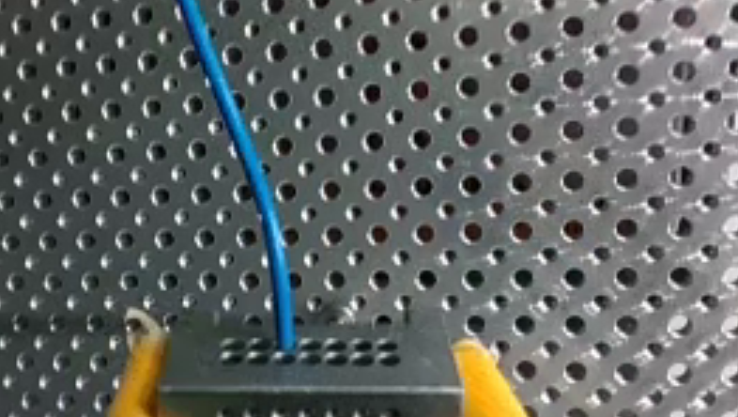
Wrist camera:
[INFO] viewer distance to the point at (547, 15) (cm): 34
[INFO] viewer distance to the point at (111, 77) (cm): 38
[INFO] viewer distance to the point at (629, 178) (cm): 35
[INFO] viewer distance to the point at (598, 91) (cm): 35
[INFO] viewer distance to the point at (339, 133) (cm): 36
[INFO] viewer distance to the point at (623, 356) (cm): 36
